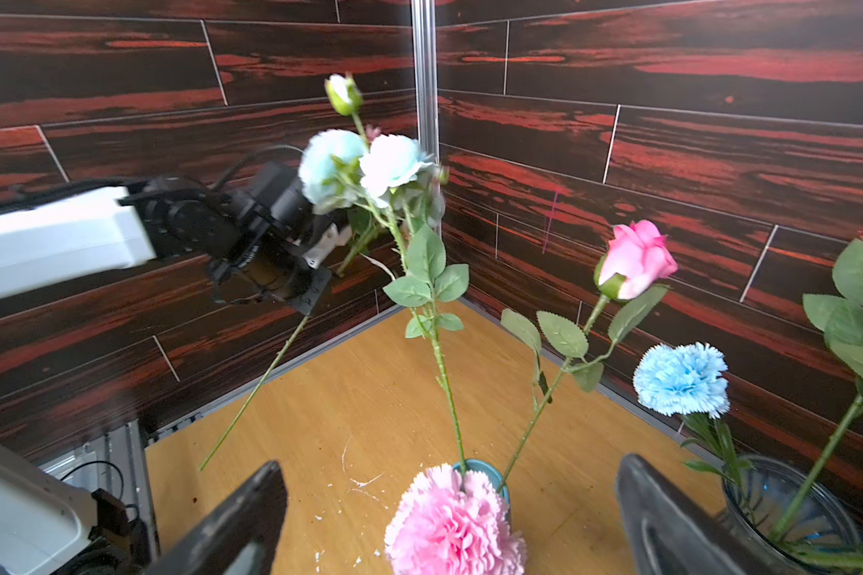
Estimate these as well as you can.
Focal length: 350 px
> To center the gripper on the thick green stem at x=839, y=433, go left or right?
right
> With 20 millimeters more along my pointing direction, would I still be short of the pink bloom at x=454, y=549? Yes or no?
yes
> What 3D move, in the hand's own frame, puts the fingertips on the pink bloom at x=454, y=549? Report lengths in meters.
0.004 right; 0.110 down; 0.040 forward
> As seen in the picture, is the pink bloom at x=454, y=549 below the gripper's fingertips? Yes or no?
yes
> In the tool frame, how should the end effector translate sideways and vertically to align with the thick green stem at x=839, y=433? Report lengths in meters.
0.357 right; 0.170 down
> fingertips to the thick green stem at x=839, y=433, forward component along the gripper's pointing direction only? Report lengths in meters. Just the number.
0.163
